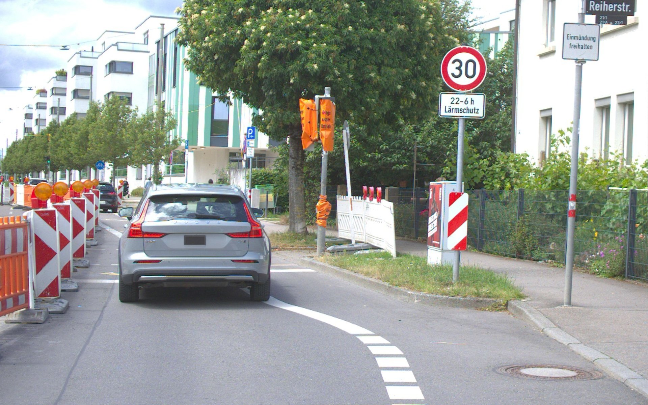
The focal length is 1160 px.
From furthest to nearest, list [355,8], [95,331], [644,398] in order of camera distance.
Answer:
[355,8] > [95,331] > [644,398]

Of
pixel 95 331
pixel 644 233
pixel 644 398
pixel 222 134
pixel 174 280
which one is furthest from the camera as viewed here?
pixel 222 134

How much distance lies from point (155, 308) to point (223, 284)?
3.98 ft

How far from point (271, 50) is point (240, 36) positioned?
2.90 ft

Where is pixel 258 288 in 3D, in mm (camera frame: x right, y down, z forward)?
(-767, 1080, 13915)

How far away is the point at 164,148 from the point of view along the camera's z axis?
2402 inches

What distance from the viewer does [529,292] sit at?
554 inches

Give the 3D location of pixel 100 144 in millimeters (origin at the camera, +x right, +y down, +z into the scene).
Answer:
(-14487, -3489, 75526)

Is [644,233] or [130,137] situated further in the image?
[130,137]

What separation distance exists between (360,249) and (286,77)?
3913 millimetres

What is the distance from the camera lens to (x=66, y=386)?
333 inches

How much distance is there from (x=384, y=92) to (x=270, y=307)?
1139 centimetres

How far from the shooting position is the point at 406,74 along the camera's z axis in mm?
24959

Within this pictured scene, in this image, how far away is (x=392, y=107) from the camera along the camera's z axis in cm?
2511

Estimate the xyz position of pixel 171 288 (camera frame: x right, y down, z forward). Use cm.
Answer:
(-180, 107, 1383)

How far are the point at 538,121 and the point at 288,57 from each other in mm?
9430

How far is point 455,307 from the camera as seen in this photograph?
46.0ft

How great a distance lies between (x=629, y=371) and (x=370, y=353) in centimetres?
222

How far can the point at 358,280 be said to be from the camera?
57.6 ft

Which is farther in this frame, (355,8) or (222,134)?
(222,134)

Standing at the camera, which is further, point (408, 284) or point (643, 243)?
point (643, 243)

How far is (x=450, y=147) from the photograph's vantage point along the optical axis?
109ft

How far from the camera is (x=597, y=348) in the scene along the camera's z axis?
10.6m
